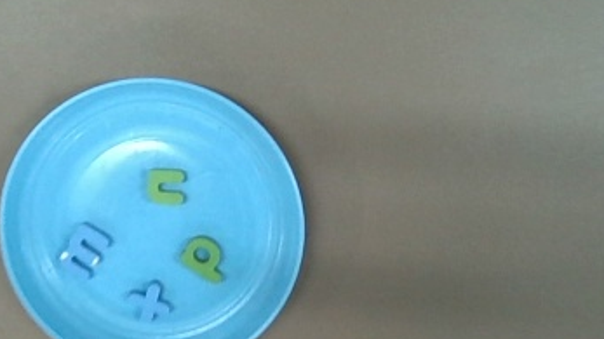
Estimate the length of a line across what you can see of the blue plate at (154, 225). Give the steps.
True span ≈ 19.8 cm
Edges: (0, 226), (303, 226)
Apparent span = 303 - 0 = 303 px
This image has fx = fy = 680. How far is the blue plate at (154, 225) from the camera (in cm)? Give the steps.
Depth = focal length * true span / apparent span = 680 * 19.8 / 303 = 44.4 cm
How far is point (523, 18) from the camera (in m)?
0.43
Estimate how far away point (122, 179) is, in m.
0.45
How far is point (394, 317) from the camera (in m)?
0.48
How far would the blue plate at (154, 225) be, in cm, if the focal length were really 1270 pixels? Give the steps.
Depth = focal length * true span / apparent span = 1270 * 19.8 / 303 = 83.0 cm
